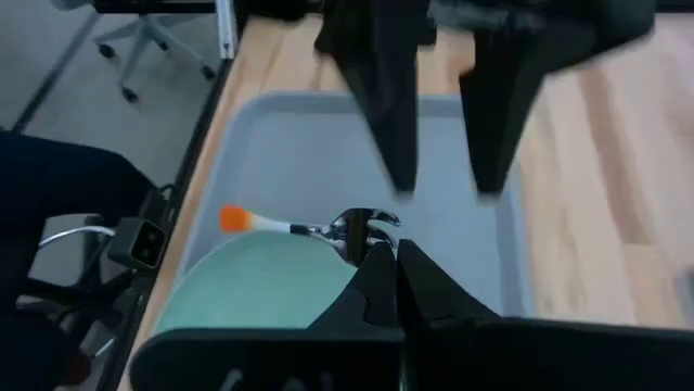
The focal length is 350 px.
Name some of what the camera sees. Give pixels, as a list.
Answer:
- orange handle [241,221]
- silver tines [363,227]

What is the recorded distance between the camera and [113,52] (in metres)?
1.953

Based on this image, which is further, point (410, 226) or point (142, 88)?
point (142, 88)

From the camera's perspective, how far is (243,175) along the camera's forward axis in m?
0.456

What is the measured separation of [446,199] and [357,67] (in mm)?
296

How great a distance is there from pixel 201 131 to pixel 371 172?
0.257 metres

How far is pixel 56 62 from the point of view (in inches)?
78.48

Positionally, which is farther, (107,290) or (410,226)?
(107,290)

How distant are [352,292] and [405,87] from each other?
0.304 ft

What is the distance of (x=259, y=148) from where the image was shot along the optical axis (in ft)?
1.561

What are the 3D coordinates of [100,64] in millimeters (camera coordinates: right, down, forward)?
(-1431, -753, 1953)

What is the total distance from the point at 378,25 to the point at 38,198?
2.752 feet

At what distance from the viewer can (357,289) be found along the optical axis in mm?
72

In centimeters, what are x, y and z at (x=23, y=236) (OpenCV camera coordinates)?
(-66.5, 8.0, 69.4)

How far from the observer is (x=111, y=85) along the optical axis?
1.861 m

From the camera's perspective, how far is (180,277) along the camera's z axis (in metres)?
0.370

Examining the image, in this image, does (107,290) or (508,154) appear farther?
(107,290)

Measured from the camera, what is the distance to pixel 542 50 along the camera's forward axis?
0.154 m
